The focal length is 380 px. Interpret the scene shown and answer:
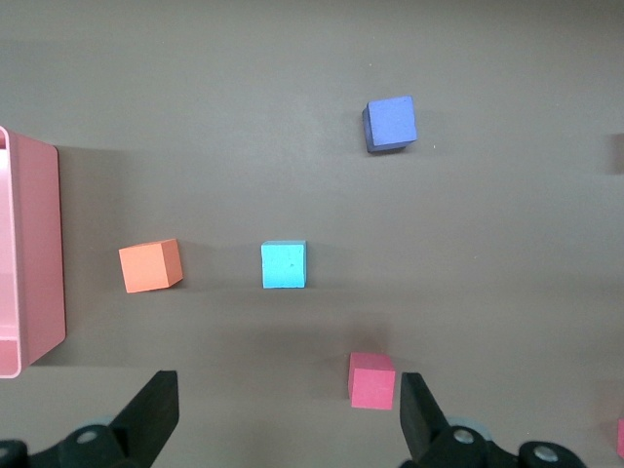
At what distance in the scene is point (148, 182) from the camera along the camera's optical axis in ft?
1.857

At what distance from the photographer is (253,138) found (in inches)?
21.97

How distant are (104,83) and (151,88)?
6.9cm

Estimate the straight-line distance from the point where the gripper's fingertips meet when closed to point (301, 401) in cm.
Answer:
48.4

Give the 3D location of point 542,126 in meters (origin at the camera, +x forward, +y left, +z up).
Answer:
(0.554, -0.337, 0.166)

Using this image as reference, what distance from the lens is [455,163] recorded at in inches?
22.08

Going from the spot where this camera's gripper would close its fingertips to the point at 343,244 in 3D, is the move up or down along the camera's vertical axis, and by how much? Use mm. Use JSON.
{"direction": "up", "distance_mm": 53}

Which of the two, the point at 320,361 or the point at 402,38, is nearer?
the point at 402,38

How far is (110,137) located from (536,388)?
30.24 inches

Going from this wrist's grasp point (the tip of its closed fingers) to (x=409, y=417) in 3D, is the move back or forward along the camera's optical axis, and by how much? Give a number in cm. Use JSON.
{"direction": "back", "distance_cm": 2.8}

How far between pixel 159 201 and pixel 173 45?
0.227m

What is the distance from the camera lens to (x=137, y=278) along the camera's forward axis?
0.521 m

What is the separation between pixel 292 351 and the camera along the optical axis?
0.595m

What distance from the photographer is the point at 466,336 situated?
59.1cm

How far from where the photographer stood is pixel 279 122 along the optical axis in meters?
0.555

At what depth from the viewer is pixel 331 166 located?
562mm

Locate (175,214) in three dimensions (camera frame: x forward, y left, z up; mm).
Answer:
(572, 211, 35)

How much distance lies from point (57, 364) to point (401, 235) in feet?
1.910

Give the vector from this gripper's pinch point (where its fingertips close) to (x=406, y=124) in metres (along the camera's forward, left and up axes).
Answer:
(0.337, -0.131, 0.214)

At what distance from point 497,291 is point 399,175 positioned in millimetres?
236

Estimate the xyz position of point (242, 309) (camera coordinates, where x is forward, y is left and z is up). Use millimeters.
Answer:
(588, 113, -111)

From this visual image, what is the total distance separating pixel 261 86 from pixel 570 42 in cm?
45.1

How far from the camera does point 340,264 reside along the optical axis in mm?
579

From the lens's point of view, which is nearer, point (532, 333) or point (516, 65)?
point (516, 65)
